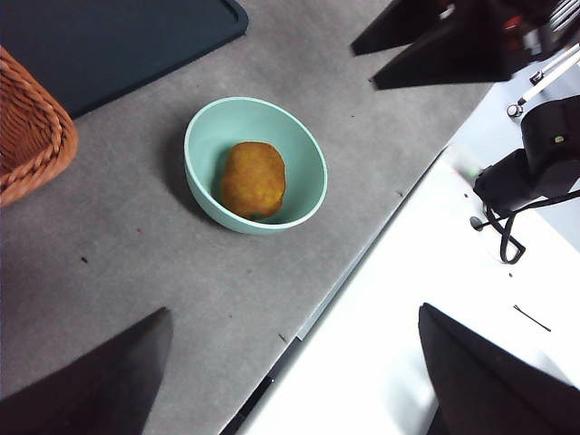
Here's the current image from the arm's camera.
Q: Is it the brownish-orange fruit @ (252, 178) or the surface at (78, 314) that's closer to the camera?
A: the surface at (78, 314)
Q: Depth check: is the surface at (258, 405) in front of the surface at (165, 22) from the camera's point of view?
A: yes
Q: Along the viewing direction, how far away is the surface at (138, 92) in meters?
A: 0.371 m
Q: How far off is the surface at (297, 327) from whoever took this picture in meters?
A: 0.341 m
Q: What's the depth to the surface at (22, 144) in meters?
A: 0.276 m
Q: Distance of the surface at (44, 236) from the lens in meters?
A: 0.288 m
